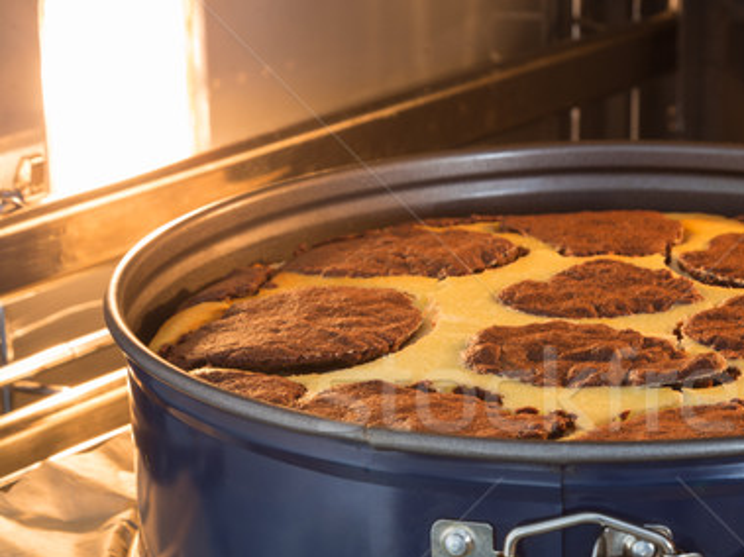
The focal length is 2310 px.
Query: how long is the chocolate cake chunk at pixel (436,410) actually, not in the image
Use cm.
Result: The estimated length of the chocolate cake chunk at pixel (436,410) is 7.2cm.
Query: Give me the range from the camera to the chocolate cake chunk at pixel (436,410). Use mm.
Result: The range from the camera to the chocolate cake chunk at pixel (436,410) is 613mm.
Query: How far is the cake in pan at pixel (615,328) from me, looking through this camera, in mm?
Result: In camera coordinates, the cake in pan at pixel (615,328) has a depth of 682mm.
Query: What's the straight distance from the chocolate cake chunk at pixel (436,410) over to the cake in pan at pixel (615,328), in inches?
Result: The distance from the chocolate cake chunk at pixel (436,410) to the cake in pan at pixel (615,328) is 3.4in.
